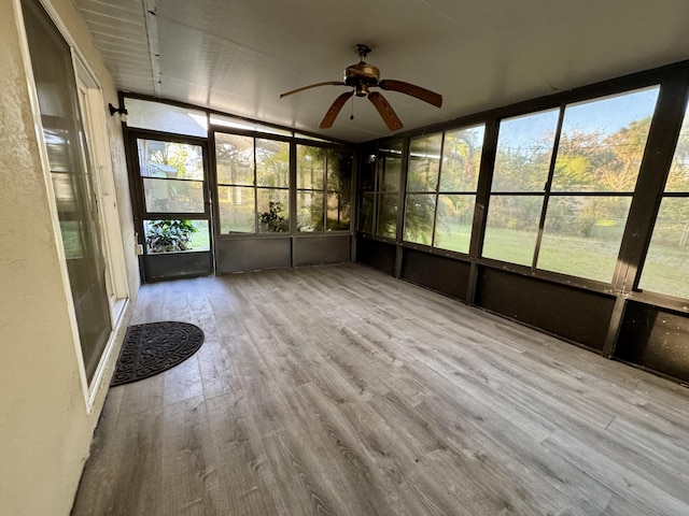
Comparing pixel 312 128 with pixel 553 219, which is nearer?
pixel 553 219

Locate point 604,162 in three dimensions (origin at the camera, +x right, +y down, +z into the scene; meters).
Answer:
(2.36, -0.87, 2.54)

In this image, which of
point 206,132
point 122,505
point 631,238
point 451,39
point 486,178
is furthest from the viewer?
point 206,132

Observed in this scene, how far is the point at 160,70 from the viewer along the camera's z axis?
2.99 metres

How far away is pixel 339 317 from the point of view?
10.5 ft

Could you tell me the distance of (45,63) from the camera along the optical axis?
4.74 feet

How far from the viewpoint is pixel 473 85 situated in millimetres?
2758

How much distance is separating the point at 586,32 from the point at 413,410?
8.94 feet

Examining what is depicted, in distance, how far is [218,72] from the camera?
294 centimetres

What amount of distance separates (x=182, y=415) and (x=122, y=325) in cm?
138

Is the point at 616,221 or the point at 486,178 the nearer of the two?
the point at 616,221

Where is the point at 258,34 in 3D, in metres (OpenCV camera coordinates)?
(-0.67, -1.74, 2.18)

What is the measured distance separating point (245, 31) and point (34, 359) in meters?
2.43

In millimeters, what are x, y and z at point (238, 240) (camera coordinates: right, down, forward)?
(-1810, -303, 4770)

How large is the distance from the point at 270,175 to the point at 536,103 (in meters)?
3.82

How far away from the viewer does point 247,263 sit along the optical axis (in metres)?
4.93

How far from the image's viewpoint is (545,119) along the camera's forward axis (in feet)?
9.67

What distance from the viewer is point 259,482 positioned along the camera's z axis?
1327 millimetres

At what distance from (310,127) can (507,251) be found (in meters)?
3.60

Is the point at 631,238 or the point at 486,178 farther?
the point at 486,178

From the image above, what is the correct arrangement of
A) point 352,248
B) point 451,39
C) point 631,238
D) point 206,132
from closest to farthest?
point 451,39 → point 631,238 → point 206,132 → point 352,248

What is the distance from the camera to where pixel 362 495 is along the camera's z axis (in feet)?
4.24

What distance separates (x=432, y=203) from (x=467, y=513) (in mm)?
3683
